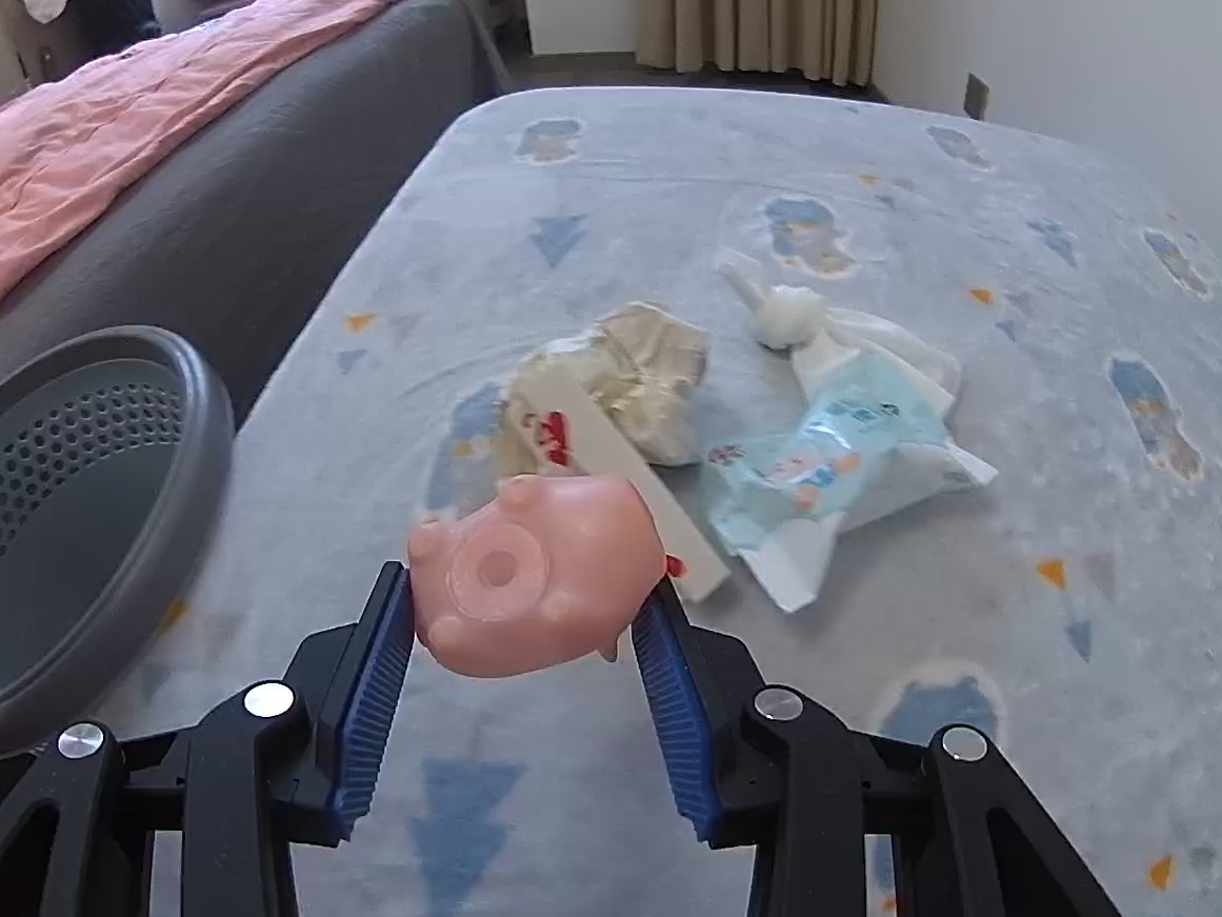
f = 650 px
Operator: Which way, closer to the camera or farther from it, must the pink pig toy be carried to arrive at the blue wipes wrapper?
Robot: farther
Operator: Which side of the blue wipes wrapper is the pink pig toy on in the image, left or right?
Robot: left
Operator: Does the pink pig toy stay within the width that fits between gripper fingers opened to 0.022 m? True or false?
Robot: false
